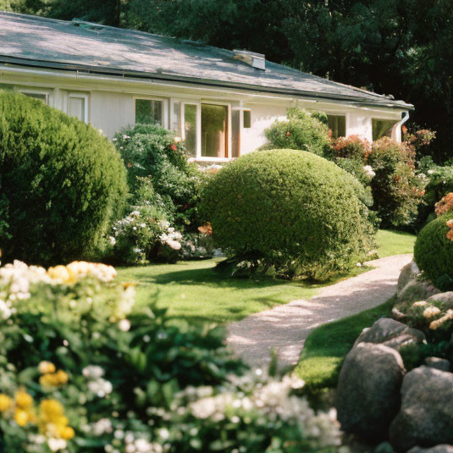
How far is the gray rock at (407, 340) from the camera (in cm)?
568.8
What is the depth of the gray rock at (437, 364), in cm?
511.3
